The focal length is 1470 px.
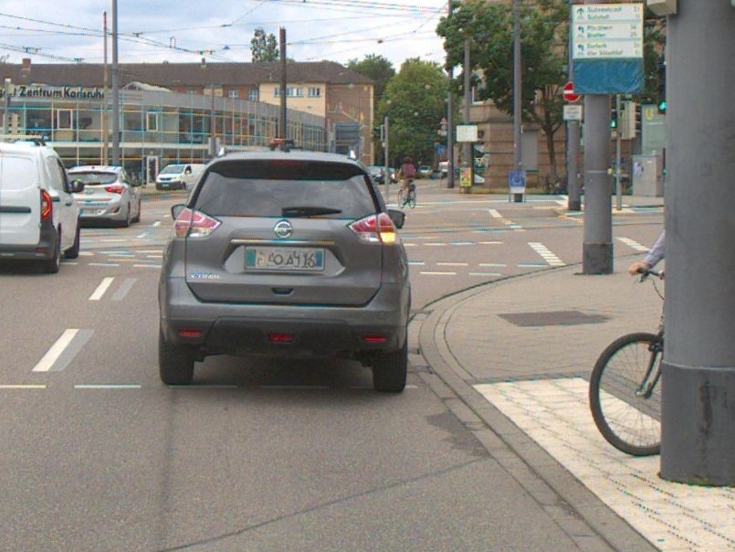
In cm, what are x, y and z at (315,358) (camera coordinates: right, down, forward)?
(-36, 54, 1019)

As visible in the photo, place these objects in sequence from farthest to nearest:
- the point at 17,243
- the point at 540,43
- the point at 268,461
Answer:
1. the point at 540,43
2. the point at 17,243
3. the point at 268,461

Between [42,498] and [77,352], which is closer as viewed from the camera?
[42,498]

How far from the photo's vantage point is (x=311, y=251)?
32.2 feet

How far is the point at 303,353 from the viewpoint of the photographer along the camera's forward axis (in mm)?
9970

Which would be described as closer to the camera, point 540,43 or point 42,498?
point 42,498

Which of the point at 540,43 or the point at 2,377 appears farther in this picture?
the point at 540,43

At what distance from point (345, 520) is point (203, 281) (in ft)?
11.1

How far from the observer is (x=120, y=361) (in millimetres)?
12166

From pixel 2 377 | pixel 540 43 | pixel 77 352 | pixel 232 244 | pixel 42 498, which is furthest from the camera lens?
pixel 540 43

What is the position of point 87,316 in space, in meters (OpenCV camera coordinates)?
(-2.97, 0.42, 15.48)

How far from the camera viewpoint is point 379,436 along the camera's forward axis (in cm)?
913

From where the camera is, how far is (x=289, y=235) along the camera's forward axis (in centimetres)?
978

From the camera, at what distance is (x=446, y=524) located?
680cm

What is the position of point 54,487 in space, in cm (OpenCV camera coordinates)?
(-153, 99, 717)

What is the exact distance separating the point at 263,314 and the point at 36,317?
6224 millimetres

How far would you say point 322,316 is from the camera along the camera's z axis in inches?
386

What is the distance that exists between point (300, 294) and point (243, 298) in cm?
39

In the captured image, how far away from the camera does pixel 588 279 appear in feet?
68.4

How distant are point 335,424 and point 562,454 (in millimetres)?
1570

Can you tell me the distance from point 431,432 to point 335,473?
149cm

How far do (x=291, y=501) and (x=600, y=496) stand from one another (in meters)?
1.50

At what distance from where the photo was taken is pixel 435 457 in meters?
8.46
